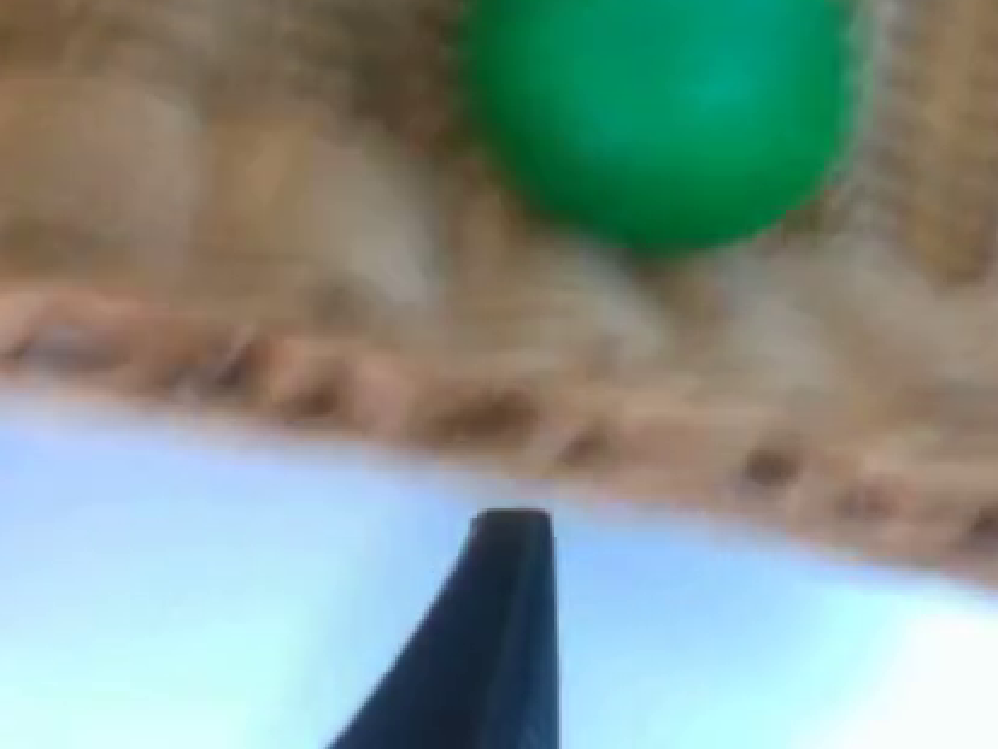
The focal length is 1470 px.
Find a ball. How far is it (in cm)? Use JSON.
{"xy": [654, 59], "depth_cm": 15.0}
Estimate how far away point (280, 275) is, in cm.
13.7
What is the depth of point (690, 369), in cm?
14.4
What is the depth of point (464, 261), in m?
0.152
